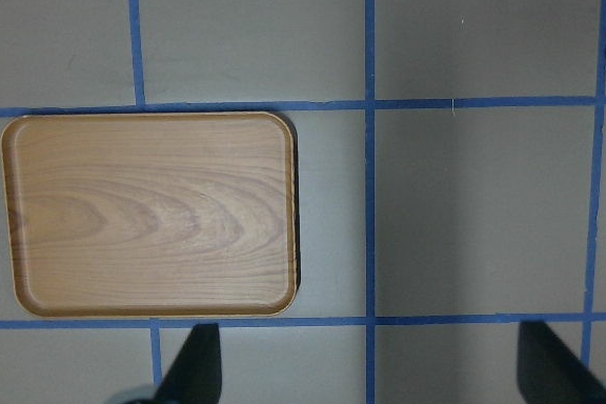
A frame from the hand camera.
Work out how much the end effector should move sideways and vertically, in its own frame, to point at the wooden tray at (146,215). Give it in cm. 20.9 to the left, 4.3 down
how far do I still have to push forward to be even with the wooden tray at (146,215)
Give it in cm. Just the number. 36.5
